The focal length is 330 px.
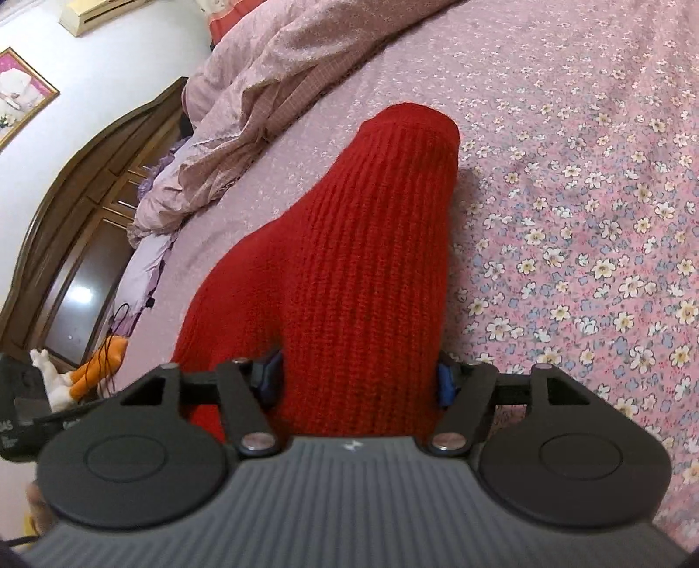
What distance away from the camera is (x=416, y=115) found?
163 millimetres

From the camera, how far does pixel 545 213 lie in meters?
0.16

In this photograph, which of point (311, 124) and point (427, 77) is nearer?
point (427, 77)

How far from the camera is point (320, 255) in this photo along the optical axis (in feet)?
0.41

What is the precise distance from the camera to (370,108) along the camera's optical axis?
40.6cm

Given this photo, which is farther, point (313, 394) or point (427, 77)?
point (427, 77)

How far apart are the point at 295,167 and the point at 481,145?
32.3 centimetres

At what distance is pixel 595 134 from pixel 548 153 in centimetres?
3.7

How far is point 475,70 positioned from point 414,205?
26.1 cm

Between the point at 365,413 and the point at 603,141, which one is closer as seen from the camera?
the point at 365,413

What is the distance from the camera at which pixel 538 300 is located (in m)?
0.14

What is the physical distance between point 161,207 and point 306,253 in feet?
3.31

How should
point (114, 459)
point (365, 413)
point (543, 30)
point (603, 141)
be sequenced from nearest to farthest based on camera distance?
point (114, 459), point (365, 413), point (603, 141), point (543, 30)

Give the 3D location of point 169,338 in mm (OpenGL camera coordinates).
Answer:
(-319, -117, -488)

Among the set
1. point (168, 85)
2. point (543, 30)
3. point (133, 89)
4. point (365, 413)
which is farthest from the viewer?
point (168, 85)

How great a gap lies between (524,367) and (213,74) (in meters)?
1.36

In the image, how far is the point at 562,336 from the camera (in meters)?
0.12

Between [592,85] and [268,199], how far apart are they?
1.462 ft

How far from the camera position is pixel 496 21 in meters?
0.31

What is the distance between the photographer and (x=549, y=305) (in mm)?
134

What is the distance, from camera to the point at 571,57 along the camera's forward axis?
7.32 inches

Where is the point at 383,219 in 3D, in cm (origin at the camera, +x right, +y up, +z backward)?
(1.1, 2.0, -12.7)

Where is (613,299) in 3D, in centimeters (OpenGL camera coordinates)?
(11.5, -1.3, -11.1)
